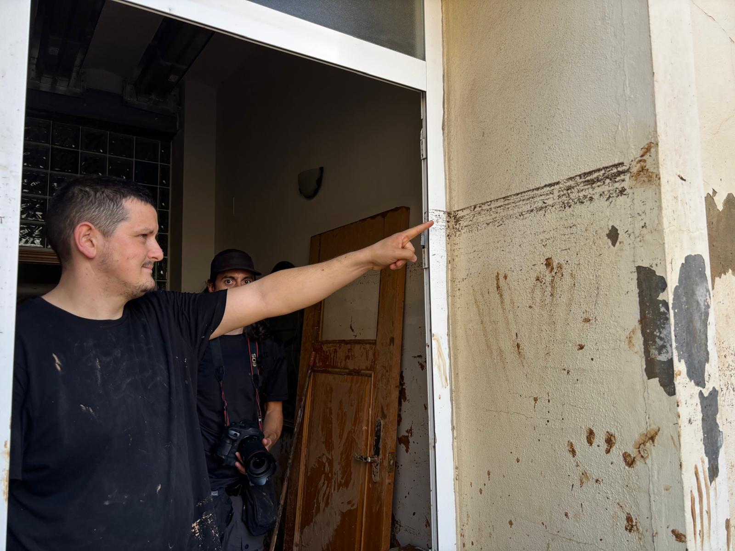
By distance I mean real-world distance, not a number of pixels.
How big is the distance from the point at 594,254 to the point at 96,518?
143 cm

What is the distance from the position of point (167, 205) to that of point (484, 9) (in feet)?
13.4

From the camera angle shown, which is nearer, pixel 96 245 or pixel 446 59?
pixel 96 245

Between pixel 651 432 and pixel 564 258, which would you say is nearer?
pixel 651 432

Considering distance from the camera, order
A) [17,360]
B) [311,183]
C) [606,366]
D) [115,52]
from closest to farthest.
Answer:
[17,360], [606,366], [311,183], [115,52]

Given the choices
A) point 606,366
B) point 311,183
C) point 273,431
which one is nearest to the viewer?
point 606,366

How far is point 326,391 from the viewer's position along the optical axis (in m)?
3.04

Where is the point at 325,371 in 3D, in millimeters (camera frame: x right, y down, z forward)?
(-248, 561, 3107)

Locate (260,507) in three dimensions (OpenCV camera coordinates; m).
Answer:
(-0.43, 0.92, 2.12)

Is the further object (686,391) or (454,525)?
(454,525)

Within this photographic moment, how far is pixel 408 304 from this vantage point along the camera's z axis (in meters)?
2.69

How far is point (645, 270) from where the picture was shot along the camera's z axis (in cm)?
137

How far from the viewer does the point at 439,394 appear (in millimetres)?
1862

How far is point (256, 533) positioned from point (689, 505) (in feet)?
5.16

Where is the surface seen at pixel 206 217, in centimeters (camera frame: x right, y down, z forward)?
(-155, -56, 513)

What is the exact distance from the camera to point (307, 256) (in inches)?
142

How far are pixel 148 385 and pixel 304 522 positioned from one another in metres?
1.91

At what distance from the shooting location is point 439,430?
6.04ft

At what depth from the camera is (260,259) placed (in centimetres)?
425

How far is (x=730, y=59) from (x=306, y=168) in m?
2.48

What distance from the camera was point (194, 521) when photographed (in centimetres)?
152

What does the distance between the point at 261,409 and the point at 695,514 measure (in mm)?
1945

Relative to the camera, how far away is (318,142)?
358 cm
